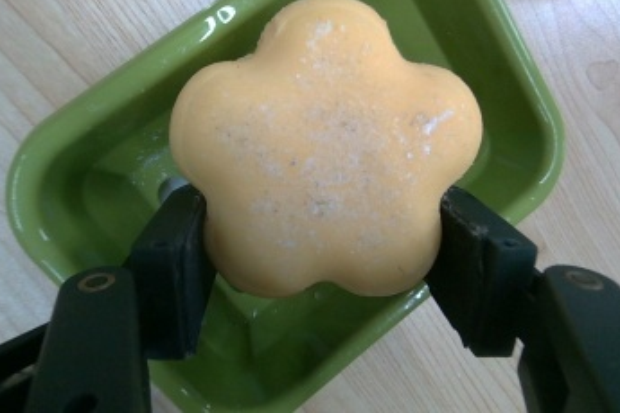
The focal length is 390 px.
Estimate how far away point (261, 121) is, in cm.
6.1
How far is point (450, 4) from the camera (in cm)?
9.5
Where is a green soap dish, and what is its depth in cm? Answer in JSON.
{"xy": [279, 338], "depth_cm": 10.7}
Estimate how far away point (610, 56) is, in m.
0.153
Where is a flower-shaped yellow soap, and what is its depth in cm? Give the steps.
Pixel: (327, 130)
Edge pixels: (204, 68), (435, 254)
Size in pixels = √((435 − 204)² + (254 − 68)²) = 297 px
True size ≈ 4.9 cm
Depth = focal length × true size / size in pixels = 390 × 4.9 / 297 = 6.4 cm
